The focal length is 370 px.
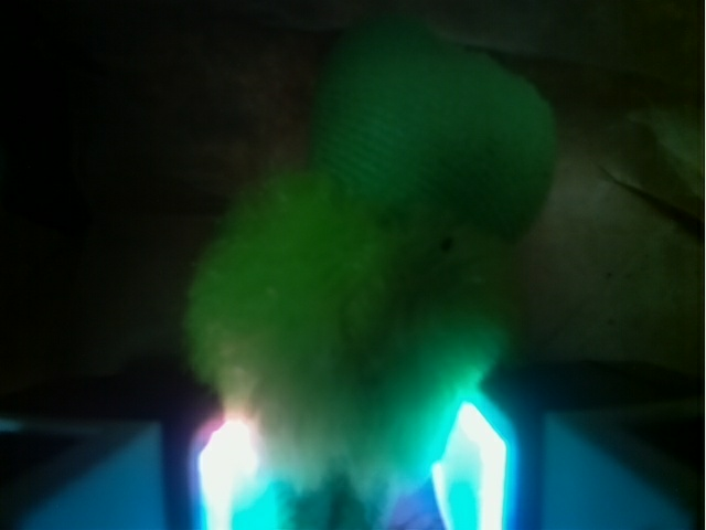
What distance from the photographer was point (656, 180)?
0.067m

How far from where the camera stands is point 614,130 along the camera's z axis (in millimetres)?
67

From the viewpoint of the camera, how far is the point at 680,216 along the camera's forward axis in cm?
6.6

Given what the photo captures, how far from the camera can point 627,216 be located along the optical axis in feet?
0.225

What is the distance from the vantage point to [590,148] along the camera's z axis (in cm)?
6.9

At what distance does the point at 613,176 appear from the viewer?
0.070m
